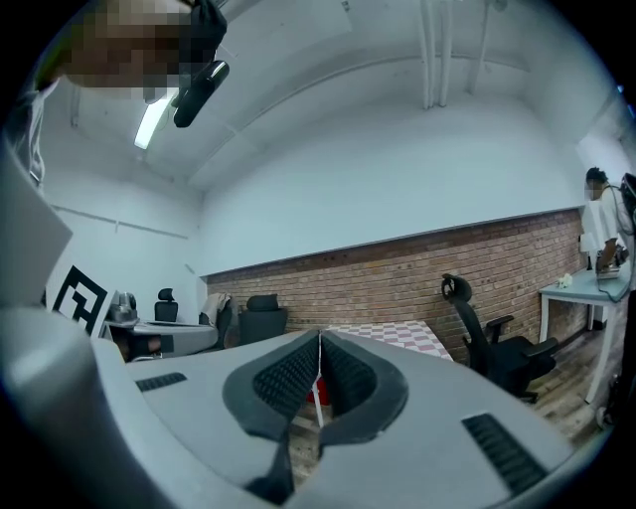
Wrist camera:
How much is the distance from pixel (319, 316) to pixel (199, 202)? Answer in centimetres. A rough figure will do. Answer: ~314 cm
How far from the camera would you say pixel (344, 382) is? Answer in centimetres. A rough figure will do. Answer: Somewhere near 7 cm.
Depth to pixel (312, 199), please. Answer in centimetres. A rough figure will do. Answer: Roughly 141 cm.
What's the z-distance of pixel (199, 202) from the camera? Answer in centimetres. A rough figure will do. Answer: Estimated at 247 cm.
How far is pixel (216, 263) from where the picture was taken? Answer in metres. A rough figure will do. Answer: I'd say 1.99 m.
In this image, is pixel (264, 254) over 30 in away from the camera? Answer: yes
